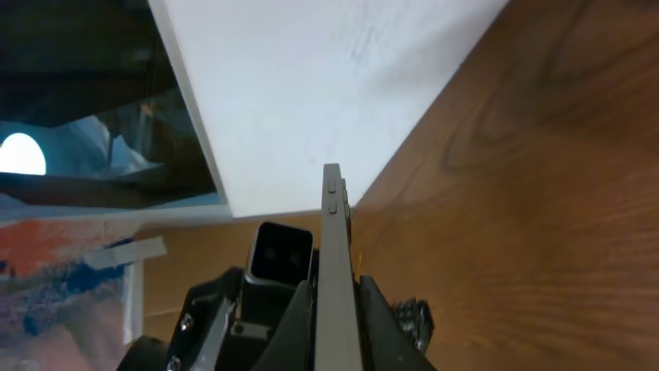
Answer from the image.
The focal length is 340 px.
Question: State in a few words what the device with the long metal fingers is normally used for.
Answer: Grasping and holding objects

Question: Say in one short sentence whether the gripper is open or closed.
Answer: The gripper looks closed.

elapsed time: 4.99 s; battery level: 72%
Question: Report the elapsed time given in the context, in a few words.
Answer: 4.99 s

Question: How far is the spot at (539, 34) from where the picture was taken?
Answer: 319 mm

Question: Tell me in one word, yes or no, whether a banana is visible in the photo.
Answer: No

